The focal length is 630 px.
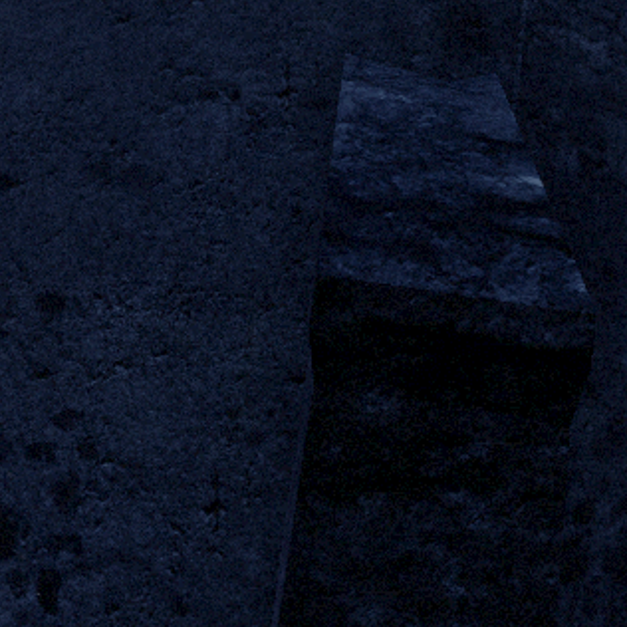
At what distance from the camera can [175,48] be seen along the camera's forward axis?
2975 millimetres

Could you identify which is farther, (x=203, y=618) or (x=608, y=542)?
(x=608, y=542)

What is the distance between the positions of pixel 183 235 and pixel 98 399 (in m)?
0.81

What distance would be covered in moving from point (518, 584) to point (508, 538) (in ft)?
0.32

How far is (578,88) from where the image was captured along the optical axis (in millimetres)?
2996

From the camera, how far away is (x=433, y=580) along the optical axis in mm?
1568

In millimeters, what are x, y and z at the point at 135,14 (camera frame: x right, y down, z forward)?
(-903, -1526, 3068)

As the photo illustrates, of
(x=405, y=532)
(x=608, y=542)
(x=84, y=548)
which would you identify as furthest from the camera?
(x=608, y=542)

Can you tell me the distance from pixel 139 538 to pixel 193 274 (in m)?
1.10

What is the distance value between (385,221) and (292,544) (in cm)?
84

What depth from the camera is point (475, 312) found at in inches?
60.5

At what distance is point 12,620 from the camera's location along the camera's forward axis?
2921mm

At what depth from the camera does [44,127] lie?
3.16 metres

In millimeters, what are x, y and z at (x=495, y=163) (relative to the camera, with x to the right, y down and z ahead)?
(605, -505, 2047)

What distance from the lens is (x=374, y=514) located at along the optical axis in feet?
5.20

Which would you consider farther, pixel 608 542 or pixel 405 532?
pixel 608 542

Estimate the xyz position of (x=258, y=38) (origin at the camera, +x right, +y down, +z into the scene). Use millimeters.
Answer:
(-257, -1301, 2843)

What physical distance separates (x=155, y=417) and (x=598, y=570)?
7.01 ft

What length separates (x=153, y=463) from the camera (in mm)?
2793

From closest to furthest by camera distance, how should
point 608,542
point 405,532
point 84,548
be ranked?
point 405,532 → point 84,548 → point 608,542

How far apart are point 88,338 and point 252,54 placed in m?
1.51

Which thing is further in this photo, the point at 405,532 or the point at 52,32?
the point at 52,32

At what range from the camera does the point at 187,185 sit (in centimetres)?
288
